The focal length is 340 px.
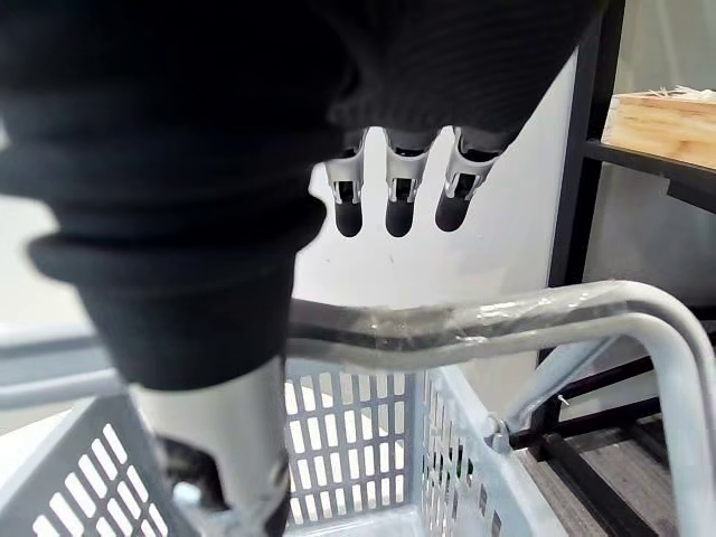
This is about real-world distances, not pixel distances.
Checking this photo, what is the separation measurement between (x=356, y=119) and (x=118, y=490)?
327 millimetres

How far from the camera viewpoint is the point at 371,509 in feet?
1.171

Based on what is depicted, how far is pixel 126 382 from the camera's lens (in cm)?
6.8

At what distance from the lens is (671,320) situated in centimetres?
9.7

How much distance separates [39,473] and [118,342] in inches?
8.89

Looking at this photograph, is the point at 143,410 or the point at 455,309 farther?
the point at 455,309

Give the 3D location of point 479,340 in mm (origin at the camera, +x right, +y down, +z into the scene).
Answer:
(37, 17, 96)

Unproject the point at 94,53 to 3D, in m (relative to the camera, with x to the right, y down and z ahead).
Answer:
(-0.031, -0.028, 0.041)

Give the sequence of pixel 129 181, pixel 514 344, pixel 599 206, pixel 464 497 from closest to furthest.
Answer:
pixel 129 181 < pixel 514 344 < pixel 464 497 < pixel 599 206

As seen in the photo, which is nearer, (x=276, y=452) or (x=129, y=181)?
(x=129, y=181)

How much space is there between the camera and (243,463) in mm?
77

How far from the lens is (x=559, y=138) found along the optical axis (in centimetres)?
57.6

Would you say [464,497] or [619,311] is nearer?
[619,311]

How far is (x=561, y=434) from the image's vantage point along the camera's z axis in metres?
0.796

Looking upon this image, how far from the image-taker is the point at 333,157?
6.9cm

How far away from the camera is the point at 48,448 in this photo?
0.211 meters

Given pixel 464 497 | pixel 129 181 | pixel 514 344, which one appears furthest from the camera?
pixel 464 497

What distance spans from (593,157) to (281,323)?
64.0cm

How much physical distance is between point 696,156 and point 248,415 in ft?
1.863

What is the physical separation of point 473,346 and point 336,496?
0.337 meters

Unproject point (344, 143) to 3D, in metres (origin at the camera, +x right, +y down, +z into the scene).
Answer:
(-0.001, -0.028, 0.069)

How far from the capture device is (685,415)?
0.322ft

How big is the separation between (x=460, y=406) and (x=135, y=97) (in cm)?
23.8
